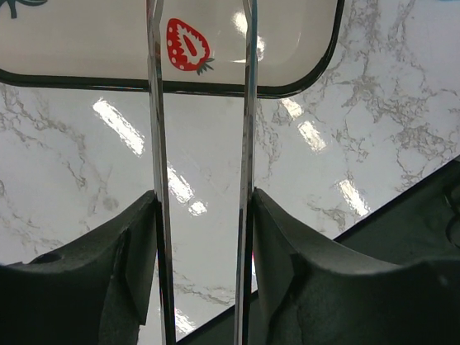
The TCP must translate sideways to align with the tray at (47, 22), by 11cm left.
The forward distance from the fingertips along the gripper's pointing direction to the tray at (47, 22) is 13cm.
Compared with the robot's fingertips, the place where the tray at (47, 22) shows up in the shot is higher.
